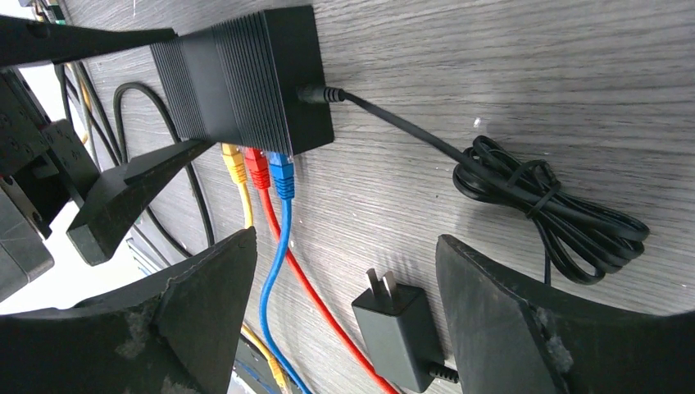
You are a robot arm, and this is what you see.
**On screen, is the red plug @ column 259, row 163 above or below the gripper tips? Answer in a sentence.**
The red plug @ column 259, row 163 appears above the gripper tips in the picture.

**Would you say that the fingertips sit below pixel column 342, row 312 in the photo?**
No.

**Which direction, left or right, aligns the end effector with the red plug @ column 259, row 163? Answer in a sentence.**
To line up with the red plug @ column 259, row 163, the gripper must shift left.

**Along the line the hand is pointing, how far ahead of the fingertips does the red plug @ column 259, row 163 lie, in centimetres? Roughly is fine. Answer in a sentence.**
Looking down the gripper's axis, the fingertips are behind the red plug @ column 259, row 163 by 8cm.

